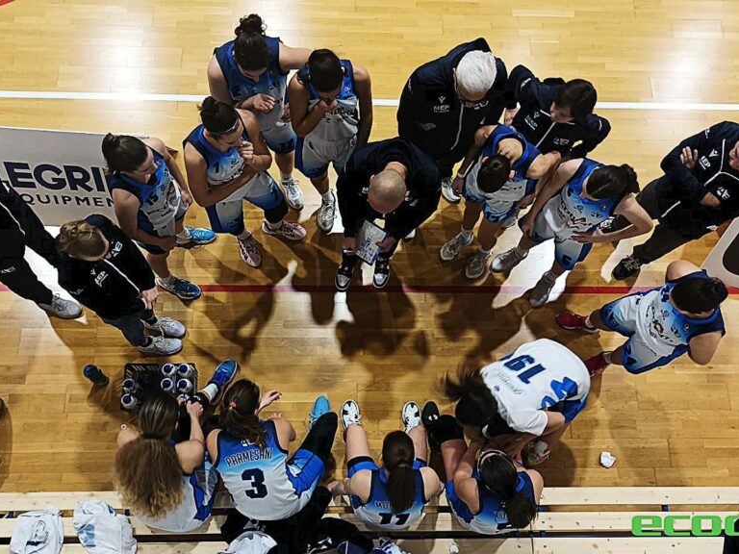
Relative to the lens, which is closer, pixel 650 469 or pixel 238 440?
pixel 238 440

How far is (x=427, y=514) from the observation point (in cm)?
454

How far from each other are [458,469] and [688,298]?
5.91ft

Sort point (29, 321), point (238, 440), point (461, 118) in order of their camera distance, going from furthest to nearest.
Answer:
point (29, 321)
point (461, 118)
point (238, 440)

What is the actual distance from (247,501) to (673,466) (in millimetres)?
3395

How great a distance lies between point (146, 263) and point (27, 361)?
177 centimetres

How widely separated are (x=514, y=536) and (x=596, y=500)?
72 cm

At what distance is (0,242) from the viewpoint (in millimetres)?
4312

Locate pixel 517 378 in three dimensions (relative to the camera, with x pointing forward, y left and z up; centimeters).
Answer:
(384, -93, -64)

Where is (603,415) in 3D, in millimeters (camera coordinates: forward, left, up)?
(5052, -1935, -1141)

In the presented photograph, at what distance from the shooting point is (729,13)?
21.9ft

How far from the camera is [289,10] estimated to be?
6465 millimetres

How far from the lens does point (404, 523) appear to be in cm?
394

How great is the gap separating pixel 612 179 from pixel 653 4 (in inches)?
157

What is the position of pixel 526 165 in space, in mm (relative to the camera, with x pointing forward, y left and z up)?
(4236, -1090, 769)

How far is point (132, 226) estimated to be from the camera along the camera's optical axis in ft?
13.5

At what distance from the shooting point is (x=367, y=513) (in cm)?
387

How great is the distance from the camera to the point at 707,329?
12.7 feet

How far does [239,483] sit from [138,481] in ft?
1.94

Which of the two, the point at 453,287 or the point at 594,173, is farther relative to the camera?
the point at 453,287

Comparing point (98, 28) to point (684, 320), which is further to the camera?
point (98, 28)

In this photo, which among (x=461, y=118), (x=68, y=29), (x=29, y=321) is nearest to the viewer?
(x=461, y=118)

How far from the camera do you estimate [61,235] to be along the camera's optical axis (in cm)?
353
